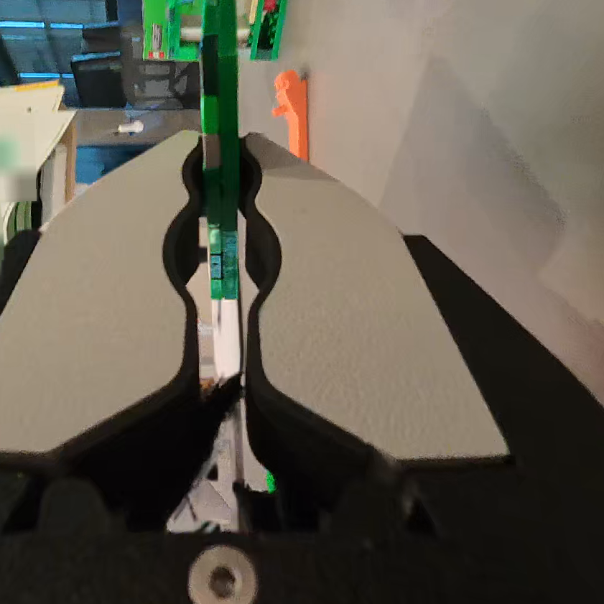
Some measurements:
How far is the spot at (105,132) from me, looking through this camera? Answer: 3.781 metres
How far is the spot at (177,26) from me, looking through this camera? Answer: 0.292 metres
How far is the spot at (362,314) from me, looking through this camera? Answer: 0.085 metres
How far is the spot at (484,222) from me, looking through this camera? Answer: 0.143 metres
How far is the spot at (191,568) from me, looking through this camera? Answer: 0.056 metres
